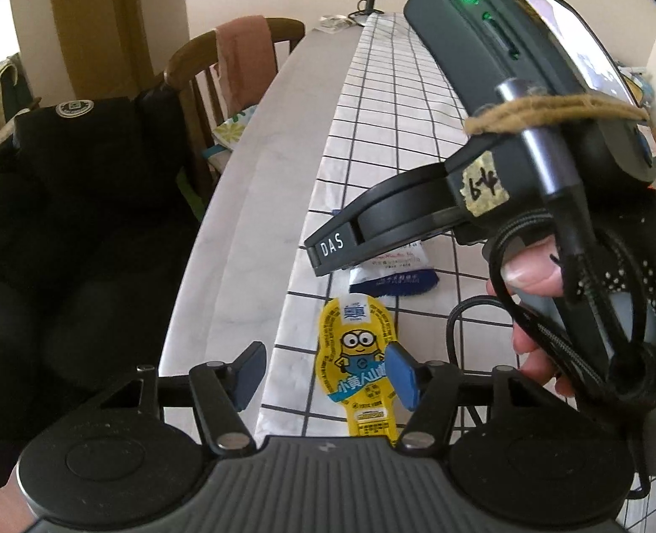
**Question:** The yellow cartoon pouch at x=360, y=363 is how far from the camera (cm)? No need to be exact. Return JSON.
**Answer:** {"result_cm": 17}

**Question:** Which has the larger distance to the camera, the spot at pixel x=316, y=403 or the spot at pixel x=245, y=498? Return JSON.
**Answer:** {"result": "spot at pixel x=316, y=403"}

**Question:** how far away is the spot at pixel x=178, y=147 from the camera in this shot
Give it in cm. No need to be exact. Return JSON.
**Answer:** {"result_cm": 54}

